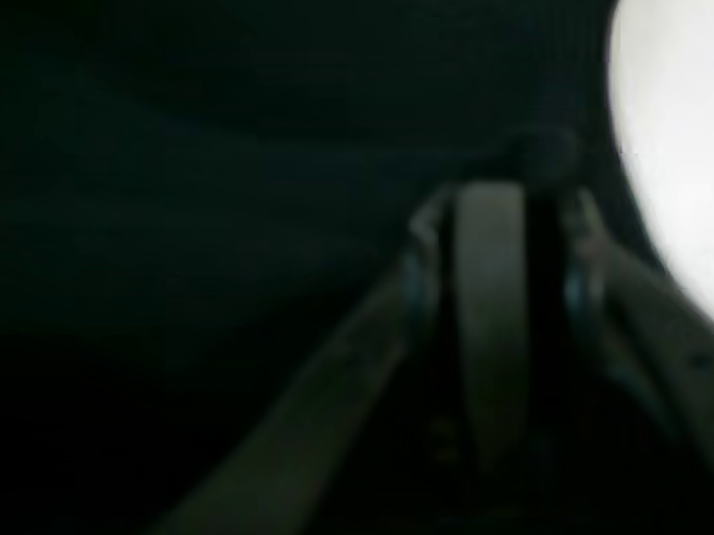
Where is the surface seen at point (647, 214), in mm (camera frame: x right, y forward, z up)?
(83, 212, 15)

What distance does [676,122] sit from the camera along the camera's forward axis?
0.218 meters

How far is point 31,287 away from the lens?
175 mm

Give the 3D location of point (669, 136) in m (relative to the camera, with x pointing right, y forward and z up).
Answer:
(0.091, 0.217, 0.039)

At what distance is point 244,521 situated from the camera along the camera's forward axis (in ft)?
0.216

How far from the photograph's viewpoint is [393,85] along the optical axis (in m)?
0.193

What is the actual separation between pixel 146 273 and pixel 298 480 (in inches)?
4.48

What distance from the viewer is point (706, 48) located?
0.730 ft

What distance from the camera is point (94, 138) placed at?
0.616 feet

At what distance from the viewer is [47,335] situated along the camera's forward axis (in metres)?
0.173

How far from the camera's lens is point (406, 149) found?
19.1 centimetres

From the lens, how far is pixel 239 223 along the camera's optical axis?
0.182 metres

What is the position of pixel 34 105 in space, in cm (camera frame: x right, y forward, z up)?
(-6.7, 18.8, 3.4)

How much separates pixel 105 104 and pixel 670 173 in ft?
0.480

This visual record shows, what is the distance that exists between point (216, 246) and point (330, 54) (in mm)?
53

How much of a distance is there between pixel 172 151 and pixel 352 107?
41 mm
